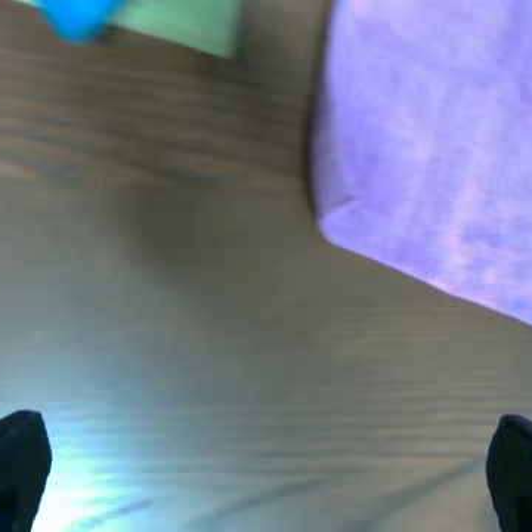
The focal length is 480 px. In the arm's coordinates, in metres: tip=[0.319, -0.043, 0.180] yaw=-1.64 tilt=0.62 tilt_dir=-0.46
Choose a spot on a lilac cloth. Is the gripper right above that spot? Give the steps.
Lilac cloth: pixel (485, 183)
Spot straight below the gripper: (175, 358)
Offset right in the image ≈ 0.212 m
Offset up in the image ≈ 0.120 m
Image right, in the arm's axes = (cos(yaw), sin(yaw)) = (cos(-1.64), sin(-1.64)) = (-0.069, -0.998)
Image up, in the arm's axes = (-sin(yaw), cos(yaw)) = (0.998, -0.069)
Move = offset right × image right + offset up × image up = 0.212 × (-0.069, -0.998) + 0.120 × (0.998, -0.069) = (0.105, -0.220) m
Goal = tip + move = (0.319, -0.043) + (0.105, -0.220) = (0.424, -0.263) m
Distance to move = √(0.105² + (-0.220)²) = 0.244 m
Lined up (within 0.02 m)? 0.244 ≥ 0.02, so no
